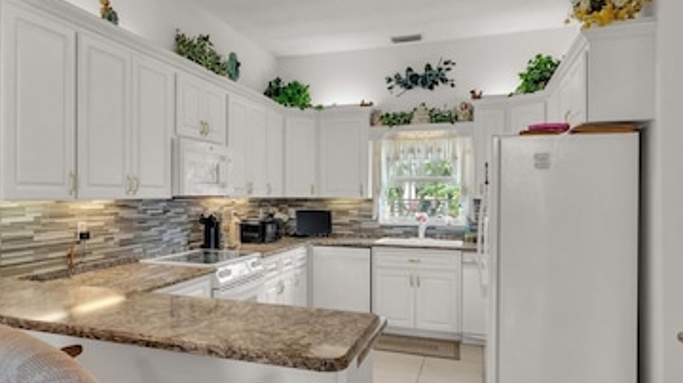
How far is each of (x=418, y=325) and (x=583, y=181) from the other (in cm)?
226

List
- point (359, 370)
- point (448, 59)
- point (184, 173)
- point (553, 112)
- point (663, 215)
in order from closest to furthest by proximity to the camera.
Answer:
point (359, 370)
point (663, 215)
point (184, 173)
point (553, 112)
point (448, 59)

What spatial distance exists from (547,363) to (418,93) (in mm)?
3219

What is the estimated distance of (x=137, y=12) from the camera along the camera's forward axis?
334cm

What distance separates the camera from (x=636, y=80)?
116 inches

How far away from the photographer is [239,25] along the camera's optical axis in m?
4.67

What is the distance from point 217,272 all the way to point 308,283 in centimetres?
189

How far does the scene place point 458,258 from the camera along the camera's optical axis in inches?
184

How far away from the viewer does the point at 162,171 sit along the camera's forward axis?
123 inches

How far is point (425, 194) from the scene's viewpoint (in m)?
5.47

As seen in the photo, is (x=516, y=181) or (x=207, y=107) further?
(x=207, y=107)

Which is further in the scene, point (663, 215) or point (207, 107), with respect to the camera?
point (207, 107)

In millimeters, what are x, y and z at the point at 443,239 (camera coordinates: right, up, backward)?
(1004, -506, -5224)

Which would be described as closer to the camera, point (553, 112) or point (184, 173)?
point (184, 173)

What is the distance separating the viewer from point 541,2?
14.7ft

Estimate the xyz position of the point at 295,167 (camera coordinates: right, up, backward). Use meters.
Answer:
(-0.53, 0.25, -5.27)

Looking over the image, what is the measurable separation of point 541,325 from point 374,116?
3062mm

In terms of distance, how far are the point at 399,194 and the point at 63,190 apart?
3.79m

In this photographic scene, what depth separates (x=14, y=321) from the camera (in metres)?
1.27

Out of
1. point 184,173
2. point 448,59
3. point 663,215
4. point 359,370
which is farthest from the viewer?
point 448,59

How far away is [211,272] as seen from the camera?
3.03 m

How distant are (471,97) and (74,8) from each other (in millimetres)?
3831

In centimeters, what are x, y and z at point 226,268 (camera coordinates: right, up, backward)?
(-81, -53, -331)
